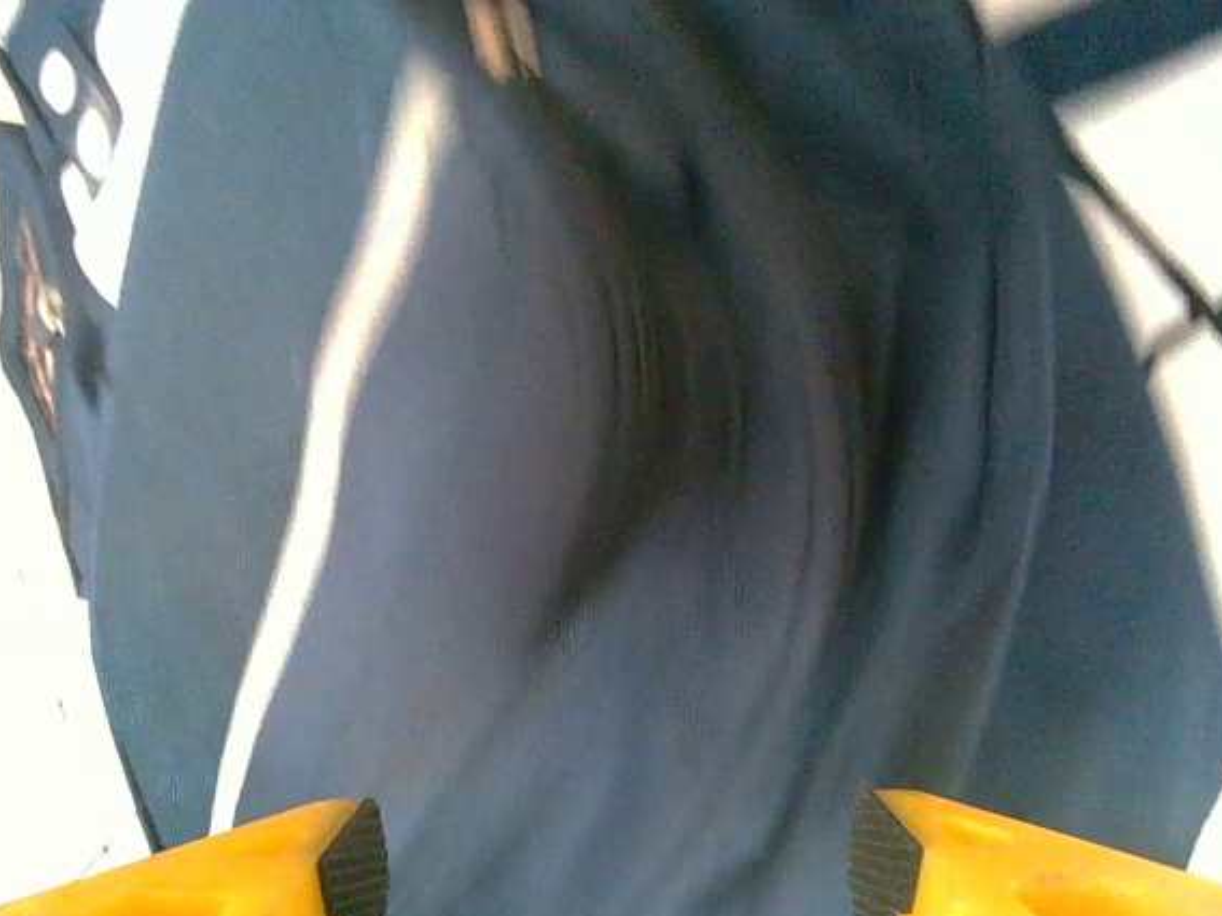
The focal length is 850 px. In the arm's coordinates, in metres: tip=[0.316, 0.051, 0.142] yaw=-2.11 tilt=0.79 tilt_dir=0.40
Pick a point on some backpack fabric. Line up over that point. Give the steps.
Backpack fabric: pixel (679, 274)
Where the gripper would land: (964, 663)
Error right in the image ≈ -0.047 m
Error up in the image ≈ 0.086 m
Image right, in the arm's axes = (cos(yaw), sin(yaw)) = (cos(-2.11), sin(-2.11)) = (-0.513, -0.858)
Image up, in the arm's axes = (-sin(yaw), cos(yaw)) = (0.858, -0.513)
Move = error right × image right + error up × image up = -0.047 × (-0.513, -0.858) + 0.086 × (0.858, -0.513) = (0.098, -0.004) m
Goal = tip + move = (0.316, 0.051) + (0.098, -0.004) = (0.414, 0.047) m
Distance to move = √(0.098² + (-0.004)²) = 0.098 m
Lined up already (within 0.02 m)? 0.098 ≥ 0.02, so no
